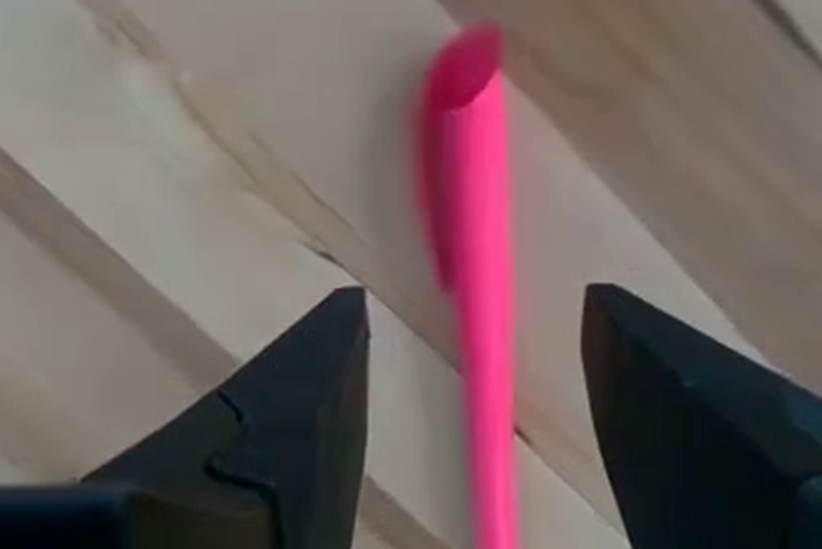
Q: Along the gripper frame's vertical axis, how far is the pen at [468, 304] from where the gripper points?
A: down by 2.6 centimetres
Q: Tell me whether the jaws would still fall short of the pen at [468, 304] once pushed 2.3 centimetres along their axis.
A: yes
